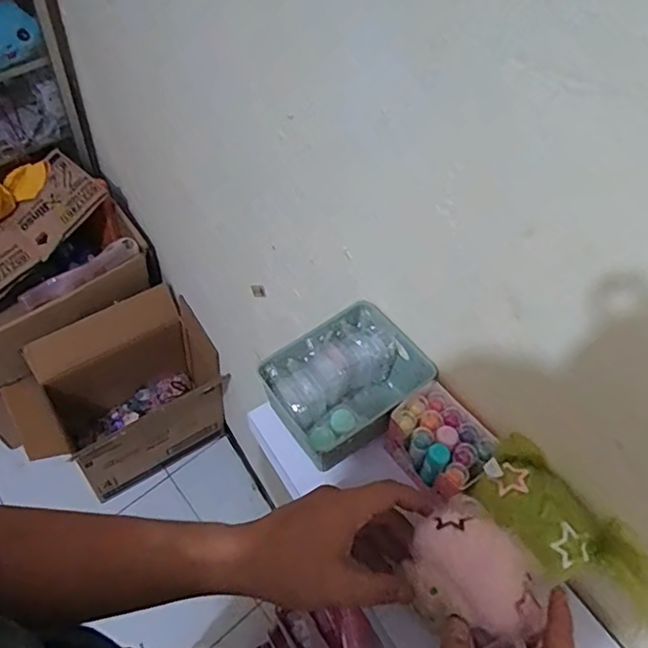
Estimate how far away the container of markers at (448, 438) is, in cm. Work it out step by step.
Opposite edges: (396, 406), (475, 479)
Actual size ≈ 9.8 cm
Size in the image = √((475 - 396)² + (479 - 406)²) = 108 px
Focal length ≈ 560 px
Distance = focal length · actual size / size in the image = 560 · 9.8 / 108 = 50.8 cm
